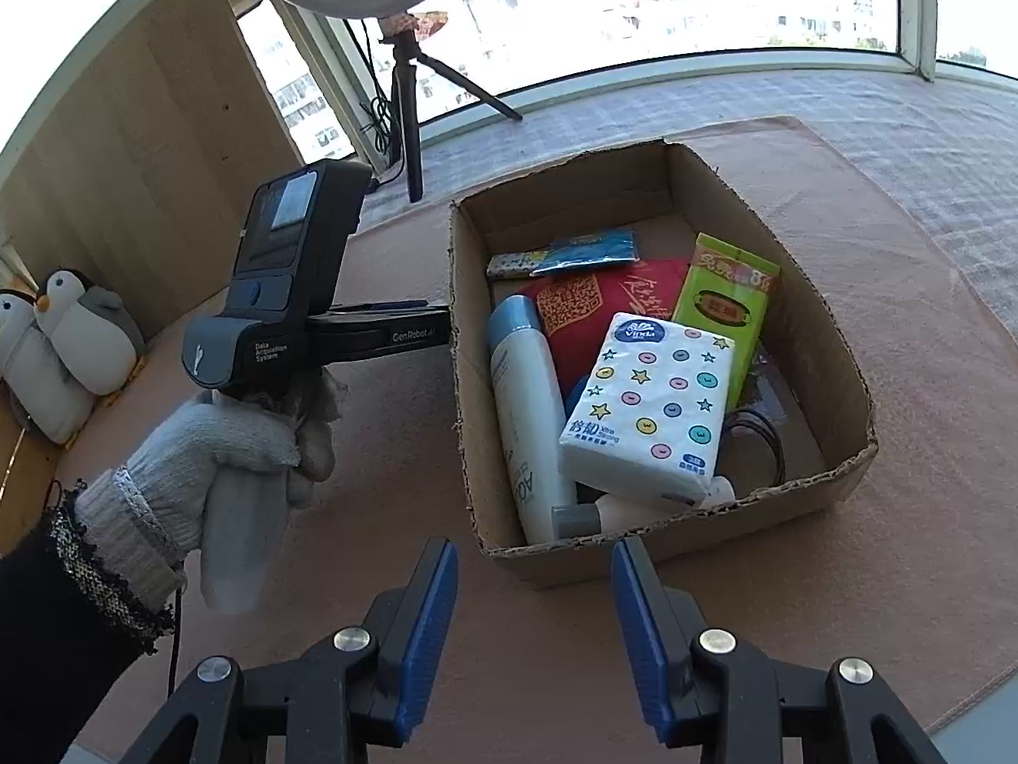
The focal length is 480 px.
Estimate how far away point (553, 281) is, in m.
0.265
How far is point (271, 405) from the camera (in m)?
0.195
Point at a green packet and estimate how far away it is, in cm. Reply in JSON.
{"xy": [726, 295], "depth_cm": 21.1}
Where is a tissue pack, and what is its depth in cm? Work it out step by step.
Location: (647, 401)
Opposite edges: (580, 395), (722, 426)
Span in pixels = sqrt((722 - 580)^2 + (426 - 395)^2) = 145 px
Real span ≈ 5.3 cm
Distance from the camera = focal length * real span / span in pixels = 480 * 5.3 / 145 = 17.5 cm
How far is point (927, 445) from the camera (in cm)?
19.4
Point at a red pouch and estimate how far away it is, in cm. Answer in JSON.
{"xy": [593, 295], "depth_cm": 24.3}
